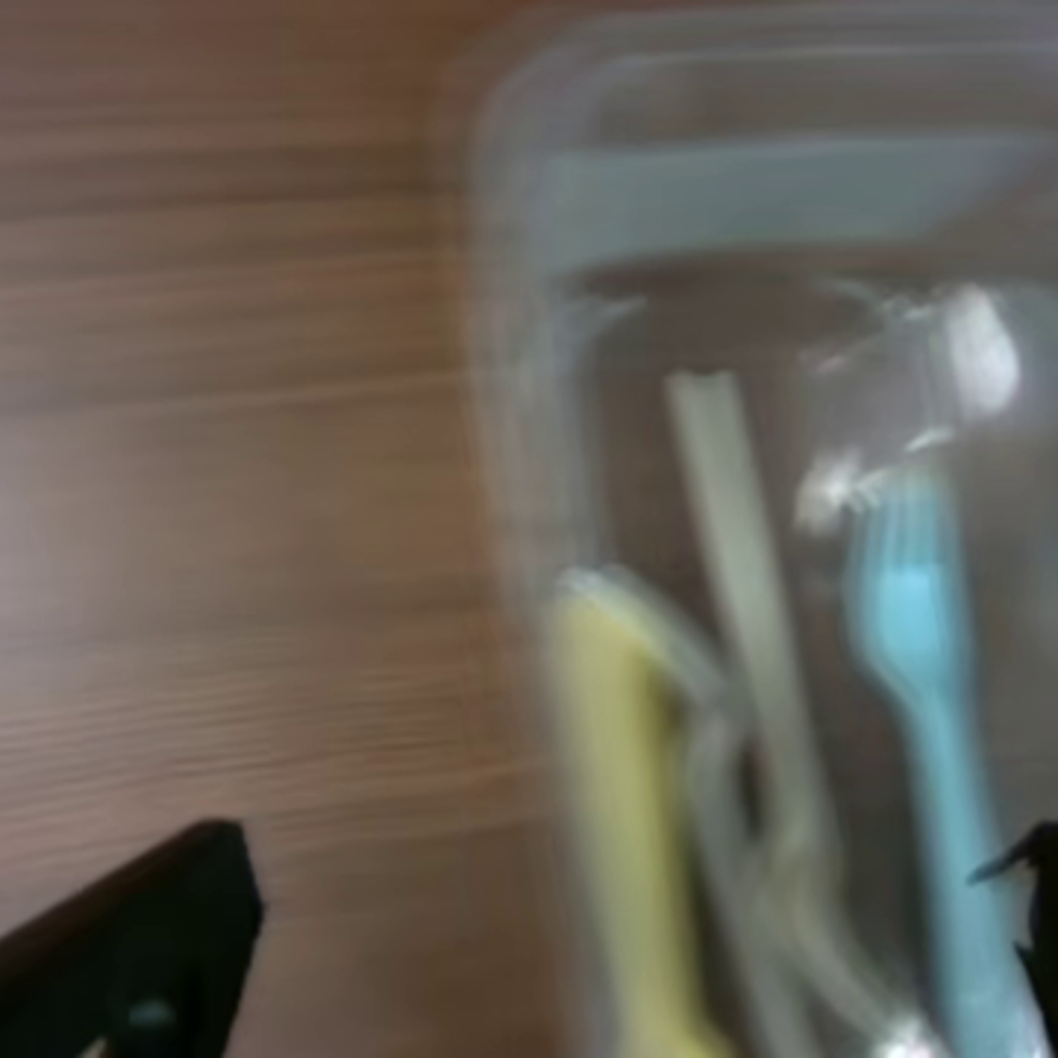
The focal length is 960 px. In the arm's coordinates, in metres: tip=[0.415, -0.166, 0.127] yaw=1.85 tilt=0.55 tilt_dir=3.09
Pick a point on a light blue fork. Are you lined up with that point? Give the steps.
Light blue fork: pixel (912, 627)
Spot straight below the gripper: (530, 701)
Error right in the picture ≈ 0.100 m
Error up in the picture ≈ 0.018 m
Picture right, in the arm's axes = (cos(yaw), sin(yaw)) = (cos(1.85), sin(1.85)) = (-0.276, 0.961)
Picture up, in the arm's axes = (-sin(yaw), cos(yaw)) = (-0.961, -0.276)
Move = error right × picture right + error up × picture up = 0.100 × (-0.276, 0.961) + 0.018 × (-0.961, -0.276) = (-0.045, 0.091) m
Target = tip + move = (0.415, -0.166) + (-0.045, 0.091) = (0.370, -0.075) m
Length of the move = √((-0.045)² + 0.091²) = 0.102 m
Lined up (within 0.02 m)? 0.102 ≥ 0.02, so no
